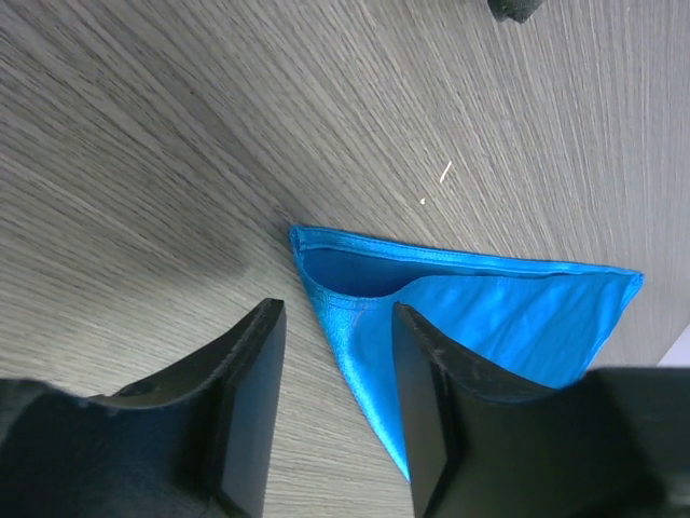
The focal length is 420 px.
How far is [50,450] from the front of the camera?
0.035 metres

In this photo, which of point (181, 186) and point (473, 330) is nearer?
point (181, 186)

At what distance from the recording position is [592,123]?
26.1 centimetres

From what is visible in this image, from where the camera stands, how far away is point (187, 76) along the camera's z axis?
119 millimetres

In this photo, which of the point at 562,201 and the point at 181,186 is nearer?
the point at 181,186

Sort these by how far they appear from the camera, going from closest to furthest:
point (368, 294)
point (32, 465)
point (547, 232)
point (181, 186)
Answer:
point (32, 465) < point (181, 186) < point (368, 294) < point (547, 232)

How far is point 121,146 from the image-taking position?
117 mm

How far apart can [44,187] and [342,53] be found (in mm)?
99

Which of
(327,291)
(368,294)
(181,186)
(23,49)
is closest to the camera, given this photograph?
(23,49)

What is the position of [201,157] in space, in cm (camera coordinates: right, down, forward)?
(-4.5, -3.2, 13.1)

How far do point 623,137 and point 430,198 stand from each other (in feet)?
0.616

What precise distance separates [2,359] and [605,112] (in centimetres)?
32.3

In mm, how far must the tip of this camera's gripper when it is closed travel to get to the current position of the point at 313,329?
50

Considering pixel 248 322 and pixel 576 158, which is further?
pixel 576 158

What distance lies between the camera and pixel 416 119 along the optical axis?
0.577 feet

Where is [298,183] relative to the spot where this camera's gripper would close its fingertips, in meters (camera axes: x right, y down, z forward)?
(-0.014, -0.047, 0.007)

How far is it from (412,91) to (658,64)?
0.715 feet

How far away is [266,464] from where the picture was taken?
117 millimetres

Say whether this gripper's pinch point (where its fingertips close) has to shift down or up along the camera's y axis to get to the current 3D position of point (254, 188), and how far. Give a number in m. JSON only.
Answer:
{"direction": "up", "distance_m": 0.044}

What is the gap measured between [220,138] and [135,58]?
0.102 ft

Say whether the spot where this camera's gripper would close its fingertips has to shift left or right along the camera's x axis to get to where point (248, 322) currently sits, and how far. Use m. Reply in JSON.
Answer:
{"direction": "left", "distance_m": 0.024}

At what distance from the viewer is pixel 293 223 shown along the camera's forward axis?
0.163m

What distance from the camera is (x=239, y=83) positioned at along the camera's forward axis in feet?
0.420

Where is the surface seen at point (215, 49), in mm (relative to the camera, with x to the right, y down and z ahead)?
(-37, -60, 120)

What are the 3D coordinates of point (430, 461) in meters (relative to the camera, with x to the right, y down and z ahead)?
(0.017, 0.040, 0.084)

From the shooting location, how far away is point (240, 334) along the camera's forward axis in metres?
0.108
